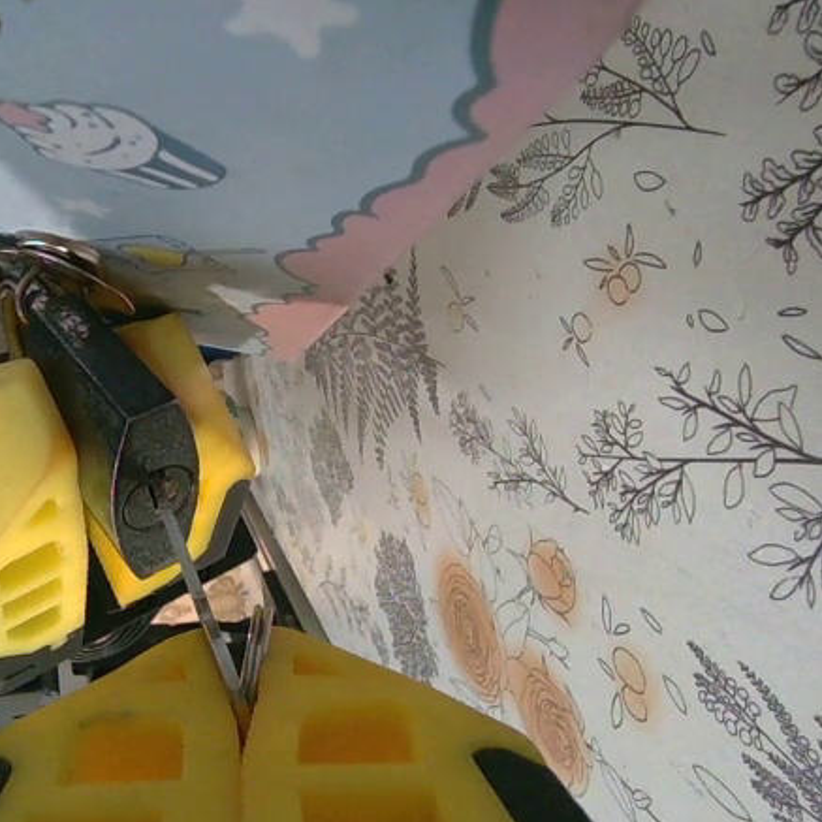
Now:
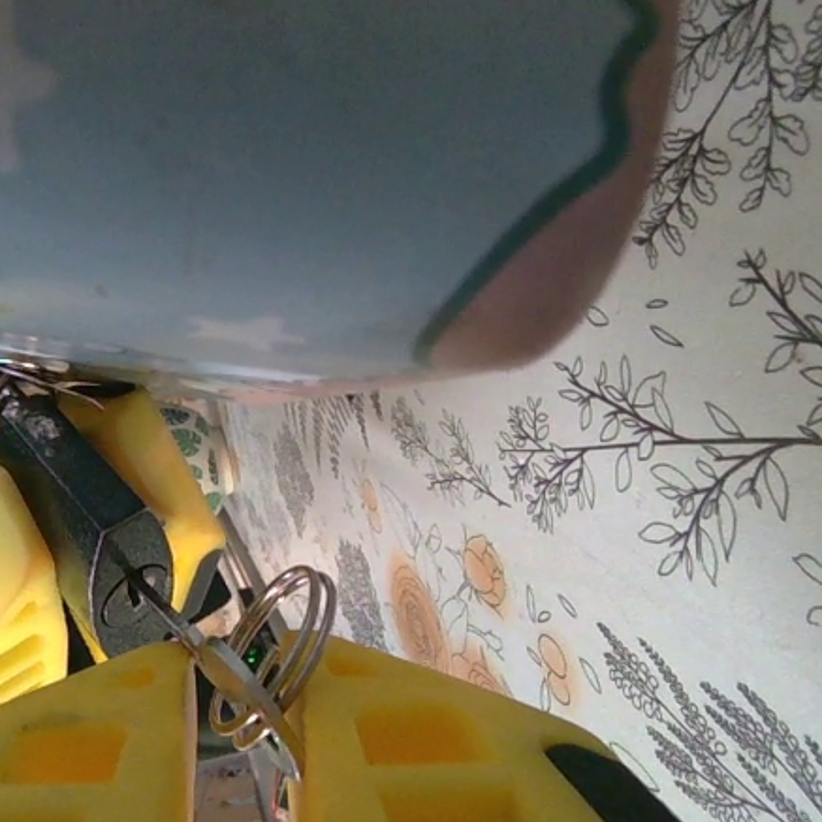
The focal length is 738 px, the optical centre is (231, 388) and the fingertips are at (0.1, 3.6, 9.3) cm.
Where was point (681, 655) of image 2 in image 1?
[792, 685]
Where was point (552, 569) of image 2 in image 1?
[635, 581]
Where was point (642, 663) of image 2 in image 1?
[742, 688]
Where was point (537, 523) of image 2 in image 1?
[620, 533]
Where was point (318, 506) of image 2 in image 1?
[358, 496]
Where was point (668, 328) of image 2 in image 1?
[805, 339]
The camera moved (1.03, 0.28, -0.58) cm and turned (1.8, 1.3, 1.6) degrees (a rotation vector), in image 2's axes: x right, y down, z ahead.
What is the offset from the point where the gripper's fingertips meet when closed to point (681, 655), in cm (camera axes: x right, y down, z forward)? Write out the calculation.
Match in image 1: (792, 685)
Lens distortion: small
Corrected for the turn = (792, 685) rotated by (-1.8, -1.3, -1.6) degrees = (781, 691)
Disparity in x = 781 − 681 = 100 px
Pixels from centre = 781 − 231 = 550 px
Depth = (focal length × move right − pixels from centre × move ahead) ÷ disparity = (738 × 1.03 − 550 × (-0.58)) ÷ 100 = (760.14 − (-319)) ÷ 100 = 1079.14 ÷ 100 = 10.8 cm
Right of the camera = (x − centre x) × depth ÷ focal length = (681 − 231) × 10.8 ÷ 738 = 6.6 cm
Down from the camera = (y − centre y) × depth ÷ focal length = (655 − 388) × 10.8 ÷ 738 = 3.9 cm
From the fingertips = (right, down, depth) − fingertips = (6.6, 3.9, 10.8) − (0.1, 3.6, 9.3) = (6.5, 0.3, 1.5) cm
Between the fingers? no
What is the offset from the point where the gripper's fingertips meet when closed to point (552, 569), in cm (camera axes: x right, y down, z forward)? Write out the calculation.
Match in image 1: (635, 581)
Lens distortion: small
Corrected for the turn = (635, 581) rotated by (-1.8, -1.3, -1.6) degrees = (622, 592)
Disparity in x = 622 − 552 = 70 px
Pixels from centre = 622 − 231 = 391 px
Depth = (focal length × move right − pixels from centre × move ahead) ÷ disparity = (738 × 1.03 − 391 × (-0.58)) ÷ 70 = (760.14 − (-226.78)) ÷ 70 = 986.92 ÷ 70 = 14.1 cm
Right of the camera = (x − centre x) × depth ÷ focal length = (552 − 231) × 14.1 ÷ 738 = 6.1 cm
Down from the camera = (y − centre y) × depth ÷ focal length = (569 − 388) × 14.1 ÷ 738 = 3.5 cm
From the fingertips = (right, down, depth) − fingertips = (6.1, 3.5, 14.1) − (0.1, 3.6, 9.3) = (6.0, -0.1, 4.8) cm
Between the fingers? no
